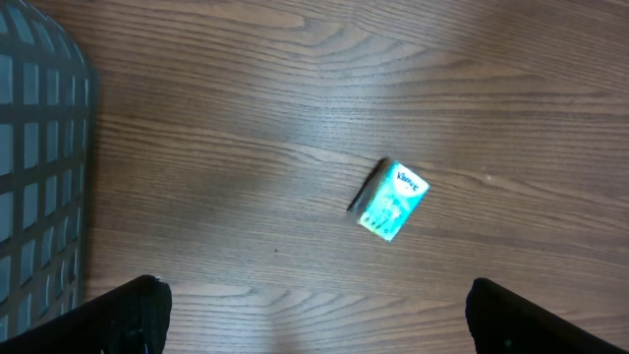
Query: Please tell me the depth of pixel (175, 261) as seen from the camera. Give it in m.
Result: 0.33
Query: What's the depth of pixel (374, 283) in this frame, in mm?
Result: 373
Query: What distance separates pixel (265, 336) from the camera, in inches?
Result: 14
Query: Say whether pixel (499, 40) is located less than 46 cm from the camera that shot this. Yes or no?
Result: Yes
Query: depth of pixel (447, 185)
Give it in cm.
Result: 36
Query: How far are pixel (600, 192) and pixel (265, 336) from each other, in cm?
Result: 45
